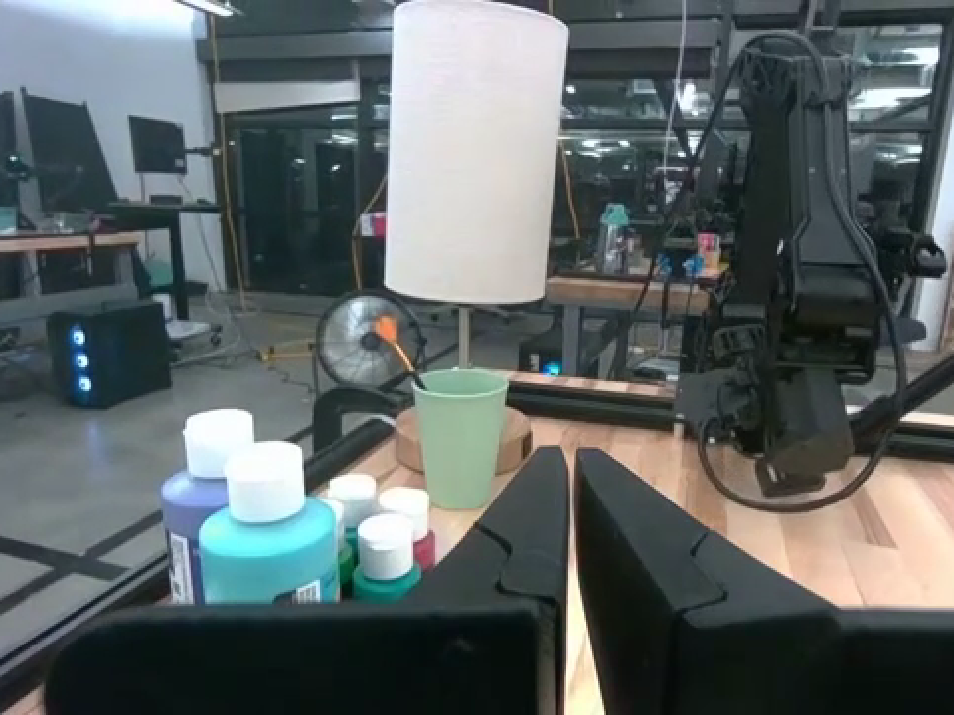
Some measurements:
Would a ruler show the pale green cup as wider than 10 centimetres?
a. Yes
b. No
b
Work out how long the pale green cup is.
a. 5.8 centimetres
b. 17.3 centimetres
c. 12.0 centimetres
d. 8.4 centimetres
c
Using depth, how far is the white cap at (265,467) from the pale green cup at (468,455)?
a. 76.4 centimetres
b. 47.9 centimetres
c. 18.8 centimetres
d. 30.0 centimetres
d
